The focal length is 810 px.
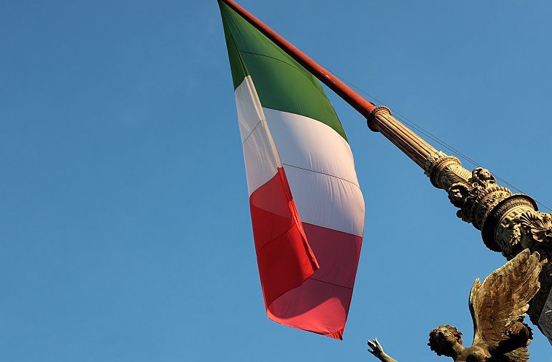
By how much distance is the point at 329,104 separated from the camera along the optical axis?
20.8 metres

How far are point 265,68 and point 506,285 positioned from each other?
13243 millimetres

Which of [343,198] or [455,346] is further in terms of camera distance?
[343,198]

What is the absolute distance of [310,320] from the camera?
54.6ft

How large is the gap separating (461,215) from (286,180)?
14.3 feet

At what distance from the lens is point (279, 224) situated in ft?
55.6

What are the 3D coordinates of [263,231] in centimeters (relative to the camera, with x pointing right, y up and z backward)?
(-27, -110, -1740)

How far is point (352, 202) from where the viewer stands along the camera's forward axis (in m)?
18.1

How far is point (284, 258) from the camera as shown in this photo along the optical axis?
53.1 ft

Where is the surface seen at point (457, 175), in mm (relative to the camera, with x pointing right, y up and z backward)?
(3382, 100, -15034)

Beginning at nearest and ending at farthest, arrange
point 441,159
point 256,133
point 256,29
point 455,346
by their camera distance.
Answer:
point 455,346 → point 441,159 → point 256,133 → point 256,29

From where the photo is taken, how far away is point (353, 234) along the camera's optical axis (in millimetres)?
17883

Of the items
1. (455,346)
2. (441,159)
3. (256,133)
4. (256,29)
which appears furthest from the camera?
(256,29)

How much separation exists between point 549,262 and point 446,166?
3051 millimetres

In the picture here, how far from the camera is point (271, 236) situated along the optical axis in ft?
55.7

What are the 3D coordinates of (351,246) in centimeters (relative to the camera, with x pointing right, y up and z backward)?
(166, -144, -1776)

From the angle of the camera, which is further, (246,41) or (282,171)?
(246,41)

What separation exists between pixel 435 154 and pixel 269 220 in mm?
3828

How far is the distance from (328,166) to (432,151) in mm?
3342

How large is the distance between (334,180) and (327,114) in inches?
95.7

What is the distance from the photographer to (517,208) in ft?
45.3

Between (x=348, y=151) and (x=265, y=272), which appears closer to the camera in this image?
(x=265, y=272)

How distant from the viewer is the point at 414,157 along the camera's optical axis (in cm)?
1610
